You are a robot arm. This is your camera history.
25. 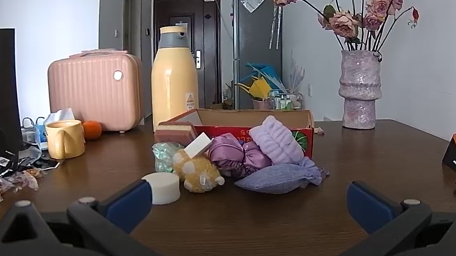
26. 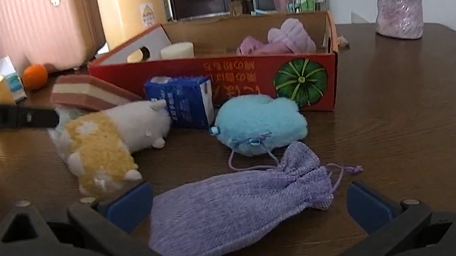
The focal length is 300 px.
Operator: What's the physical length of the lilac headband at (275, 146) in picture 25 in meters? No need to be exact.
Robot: 0.09
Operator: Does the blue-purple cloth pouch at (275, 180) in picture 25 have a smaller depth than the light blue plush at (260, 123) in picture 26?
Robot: Nope
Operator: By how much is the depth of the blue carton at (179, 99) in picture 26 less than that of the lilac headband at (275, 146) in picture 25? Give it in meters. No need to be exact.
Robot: 0.17
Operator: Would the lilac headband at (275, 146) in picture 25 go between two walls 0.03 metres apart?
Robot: Nope
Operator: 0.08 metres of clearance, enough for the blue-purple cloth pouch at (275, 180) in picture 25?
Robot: Yep
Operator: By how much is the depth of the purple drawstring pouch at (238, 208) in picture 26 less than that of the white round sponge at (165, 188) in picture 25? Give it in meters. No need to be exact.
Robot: 0.24
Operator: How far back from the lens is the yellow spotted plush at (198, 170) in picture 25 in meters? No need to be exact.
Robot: 0.45
